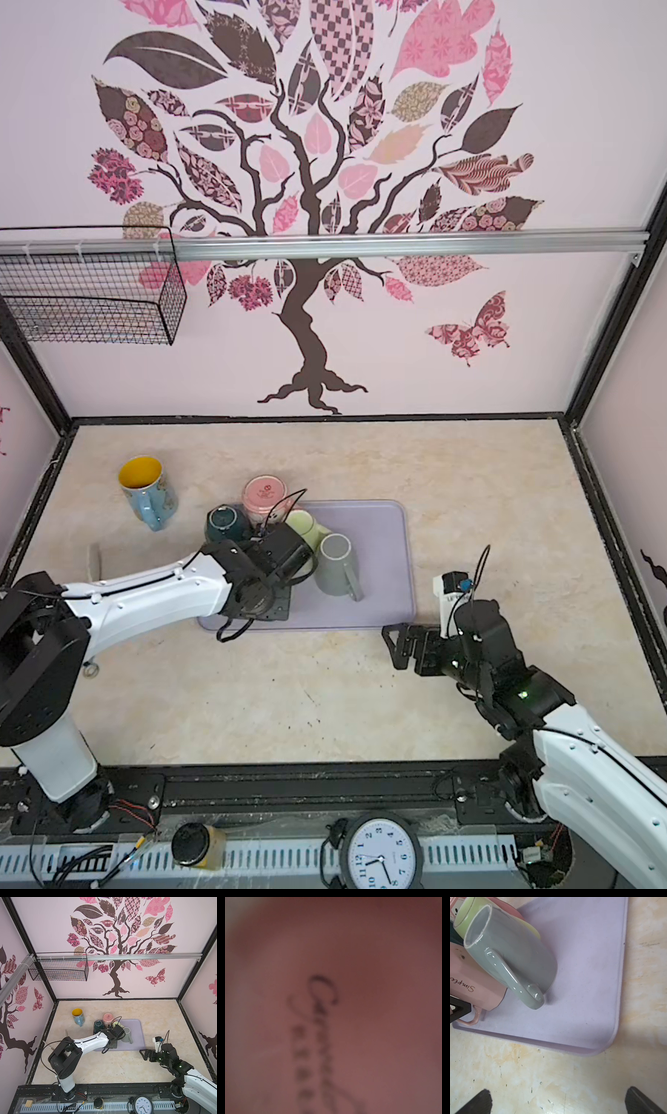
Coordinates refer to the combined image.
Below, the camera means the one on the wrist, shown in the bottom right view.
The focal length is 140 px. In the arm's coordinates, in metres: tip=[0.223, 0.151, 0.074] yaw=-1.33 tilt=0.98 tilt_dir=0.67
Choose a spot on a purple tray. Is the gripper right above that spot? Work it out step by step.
Purple tray: pixel (580, 983)
Spot straight below the gripper: (593, 1091)
Gap right in the image: about -0.003 m
Gap up in the image: about 0.121 m
Image right, in the arm's axes = (cos(yaw), sin(yaw)) = (cos(-1.33), sin(-1.33)) = (0.238, -0.971)
Image up, in the arm's axes = (-sin(yaw), cos(yaw)) = (0.971, 0.238)
Move = gap right * image right + gap up * image up = -0.003 * (0.238, -0.971) + 0.121 * (0.971, 0.238) = (0.117, 0.032) m
Goal = tip + move = (0.223, 0.151) + (0.117, 0.032) = (0.340, 0.183) m
Distance to move = sqrt(0.117^2 + 0.032^2) = 0.121 m
Lined up (within 0.02 m)? 0.121 >= 0.02, so no
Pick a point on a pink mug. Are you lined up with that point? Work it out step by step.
Pink mug: pixel (461, 983)
Spot straight below the gripper: (593, 1091)
Gap right in the image: about -0.173 m
Gap up in the image: about 0.140 m
Image right, in the arm's axes = (cos(yaw), sin(yaw)) = (cos(-1.33), sin(-1.33)) = (0.238, -0.971)
Image up, in the arm's axes = (-sin(yaw), cos(yaw)) = (0.971, 0.238)
Move = gap right * image right + gap up * image up = -0.173 * (0.238, -0.971) + 0.140 * (0.971, 0.238) = (0.095, 0.201) m
Goal = tip + move = (0.223, 0.151) + (0.095, 0.201) = (0.318, 0.352) m
Distance to move = sqrt(0.095^2 + 0.201^2) = 0.222 m
Lined up (within 0.02 m)? 0.222 >= 0.02, so no
